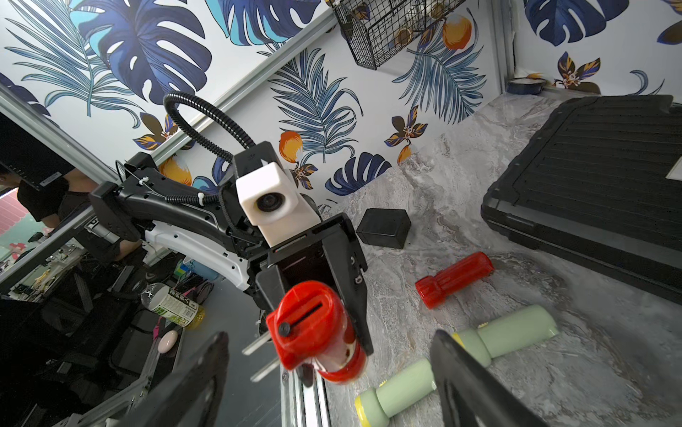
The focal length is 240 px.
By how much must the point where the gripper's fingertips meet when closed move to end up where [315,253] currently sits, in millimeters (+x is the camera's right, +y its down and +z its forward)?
(-13, -16, 102)

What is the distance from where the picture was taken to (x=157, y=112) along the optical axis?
0.58 m

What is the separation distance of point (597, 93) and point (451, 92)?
12.26 inches

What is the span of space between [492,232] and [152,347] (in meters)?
0.98

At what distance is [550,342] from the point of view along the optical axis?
30.9 centimetres

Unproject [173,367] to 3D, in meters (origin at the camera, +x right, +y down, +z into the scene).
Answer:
(-0.414, 0.389, 0.627)

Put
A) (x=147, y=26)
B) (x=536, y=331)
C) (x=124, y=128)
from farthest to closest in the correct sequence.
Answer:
1. (x=124, y=128)
2. (x=147, y=26)
3. (x=536, y=331)

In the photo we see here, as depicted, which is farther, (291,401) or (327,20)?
(327,20)

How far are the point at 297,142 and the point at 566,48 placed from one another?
2.251 ft

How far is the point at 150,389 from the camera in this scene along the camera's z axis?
0.62m

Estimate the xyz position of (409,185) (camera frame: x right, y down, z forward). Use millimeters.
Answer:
(211, -58, 639)

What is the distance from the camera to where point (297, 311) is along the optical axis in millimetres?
123

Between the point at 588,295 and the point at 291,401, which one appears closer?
the point at 588,295

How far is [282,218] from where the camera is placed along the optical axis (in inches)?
7.44

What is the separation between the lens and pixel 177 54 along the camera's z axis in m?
0.53

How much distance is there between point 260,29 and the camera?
540 mm

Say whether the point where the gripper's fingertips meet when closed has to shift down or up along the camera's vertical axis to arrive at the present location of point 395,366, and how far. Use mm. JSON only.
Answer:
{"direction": "down", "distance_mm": 184}

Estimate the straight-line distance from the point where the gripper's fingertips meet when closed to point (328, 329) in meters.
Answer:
0.02

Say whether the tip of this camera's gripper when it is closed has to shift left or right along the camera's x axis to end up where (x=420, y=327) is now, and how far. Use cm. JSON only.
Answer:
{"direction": "right", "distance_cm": 15.0}

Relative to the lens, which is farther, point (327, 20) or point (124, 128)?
point (124, 128)

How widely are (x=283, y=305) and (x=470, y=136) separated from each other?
2.263 feet

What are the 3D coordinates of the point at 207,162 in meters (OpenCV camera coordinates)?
(-0.347, -0.122, 0.676)

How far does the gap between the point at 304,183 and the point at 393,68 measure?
0.40 metres

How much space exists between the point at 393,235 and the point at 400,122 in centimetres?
38.9

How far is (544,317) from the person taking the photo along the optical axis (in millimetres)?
301

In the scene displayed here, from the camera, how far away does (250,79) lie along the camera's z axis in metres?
0.57

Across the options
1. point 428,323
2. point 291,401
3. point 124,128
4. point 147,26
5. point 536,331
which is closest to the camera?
point 536,331
